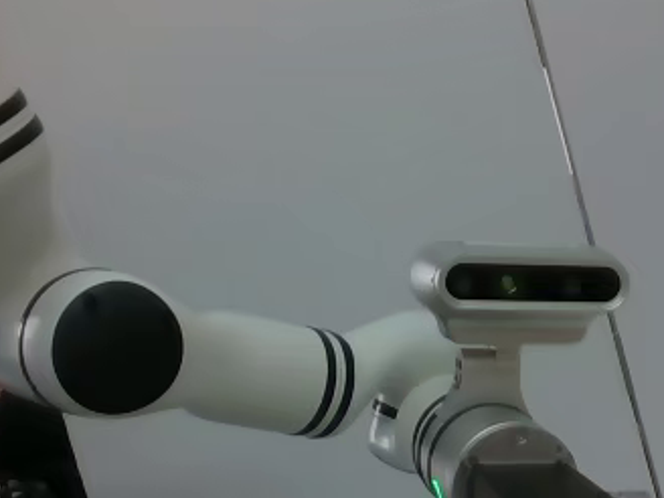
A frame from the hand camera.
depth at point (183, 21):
88.6 centimeters
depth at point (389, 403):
65.5 centimeters
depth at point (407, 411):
63.6 centimeters
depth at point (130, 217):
89.0 centimeters
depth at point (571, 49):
86.8 centimeters
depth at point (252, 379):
60.4 centimeters
